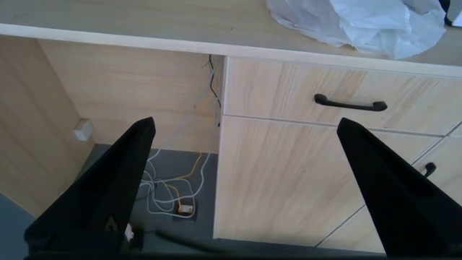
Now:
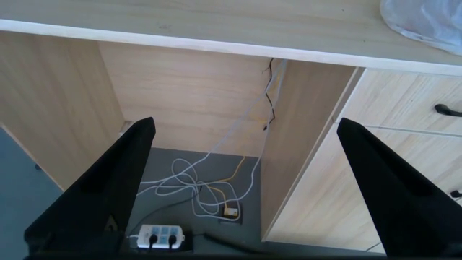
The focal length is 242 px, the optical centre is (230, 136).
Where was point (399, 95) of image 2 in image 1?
[274, 84]
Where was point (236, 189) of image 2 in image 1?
[192, 186]
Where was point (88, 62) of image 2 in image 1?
[25, 58]
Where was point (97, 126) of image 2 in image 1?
[41, 122]
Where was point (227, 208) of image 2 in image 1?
[181, 205]
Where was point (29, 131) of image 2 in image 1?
out of view
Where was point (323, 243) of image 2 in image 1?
[272, 240]
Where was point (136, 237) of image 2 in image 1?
hidden
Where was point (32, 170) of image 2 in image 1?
out of view
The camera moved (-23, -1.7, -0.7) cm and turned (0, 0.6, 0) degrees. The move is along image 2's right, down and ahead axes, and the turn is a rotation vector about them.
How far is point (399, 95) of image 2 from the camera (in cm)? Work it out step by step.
Match in image 1: (274, 84)
Lens distortion: small
Without the rotation = (274, 84) rotated by (0, -0.6, 0) degrees = (271, 84)
Shift in x = 271 - 399 = -128 px
Pixels from centre = 271 - 230 = 41 px
Depth = (focal length * move right - pixels from centre * move ahead) / shift = (242 * (-23) - 41 * (-0.7)) / (-128) = (-5566 - (-28.7)) / (-128) = -5537.3 / (-128) = 43.3 cm
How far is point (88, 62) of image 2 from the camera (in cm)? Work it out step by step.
Match in image 1: (25, 58)
Lens distortion: small
Without the rotation = (25, 58) rotated by (0, -0.6, 0) degrees = (21, 57)
Shift in x = 21 - 88 = -67 px
Pixels from centre = 21 - 230 = -209 px
Depth = (focal length * move right - pixels from centre * move ahead) / shift = (242 * (-23) - (-209) * (-0.7)) / (-67) = (-5566 - 146.3) / (-67) = -5712.3 / (-67) = 85.3 cm
